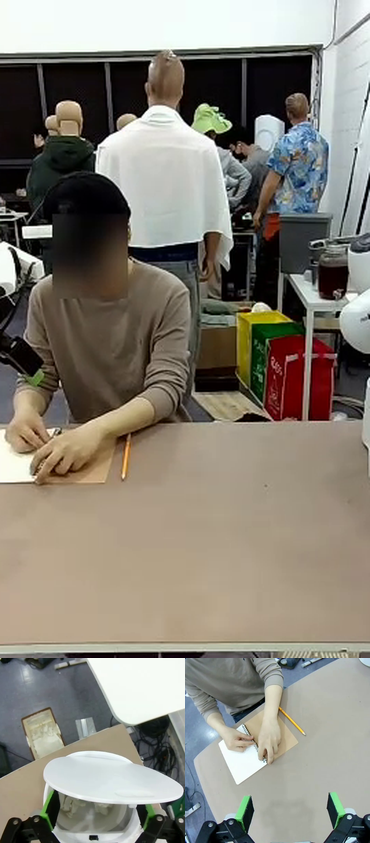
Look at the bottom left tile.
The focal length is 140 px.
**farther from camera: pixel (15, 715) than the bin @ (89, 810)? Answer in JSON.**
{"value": true}

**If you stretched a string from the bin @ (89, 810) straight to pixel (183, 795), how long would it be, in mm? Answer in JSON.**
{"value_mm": 1269}

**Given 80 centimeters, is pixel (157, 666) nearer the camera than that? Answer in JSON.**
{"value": true}

